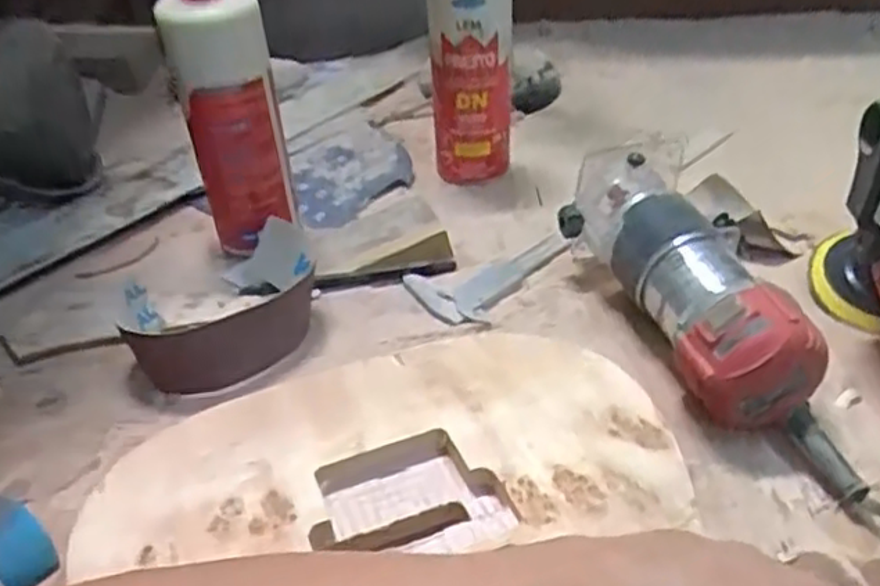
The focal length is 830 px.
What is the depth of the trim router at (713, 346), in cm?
52.7
